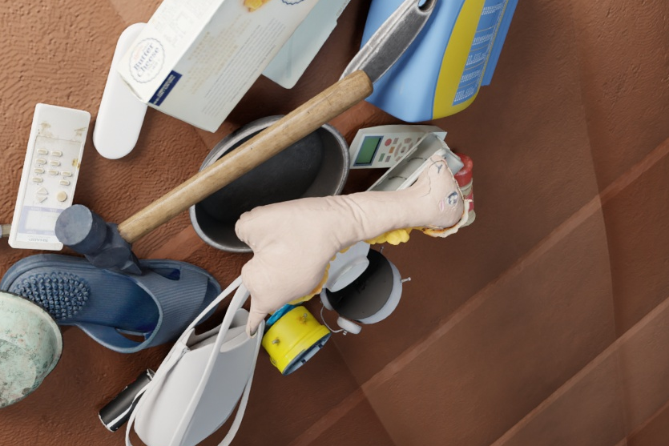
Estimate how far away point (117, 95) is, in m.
0.686
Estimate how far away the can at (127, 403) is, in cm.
89.7
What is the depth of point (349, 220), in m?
0.779
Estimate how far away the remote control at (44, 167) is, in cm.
68.2
